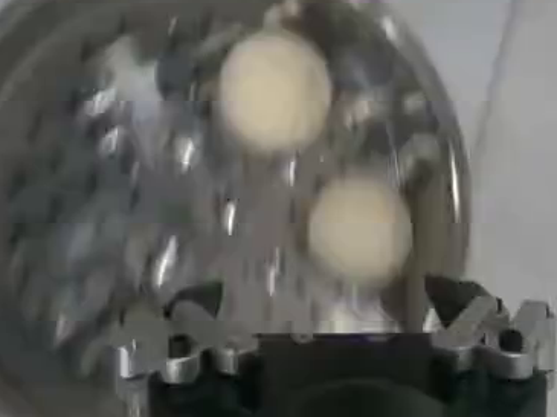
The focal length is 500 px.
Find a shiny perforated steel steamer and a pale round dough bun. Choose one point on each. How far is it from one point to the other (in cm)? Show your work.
Shiny perforated steel steamer: pixel (98, 203), depth ≈ 30.1 cm
Pale round dough bun: pixel (359, 225), depth ≈ 31.9 cm
Gap in the image plane ≈ 16.0 cm
Depth gap = 31.9 − 30.1 = 1.8 cm
Distance = √(gap in the image plane² + depth gap²) = √(16.0² + 1.8²) = 16.1 cm
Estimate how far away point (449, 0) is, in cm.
59.1
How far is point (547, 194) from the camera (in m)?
0.485
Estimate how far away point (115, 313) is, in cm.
29.9
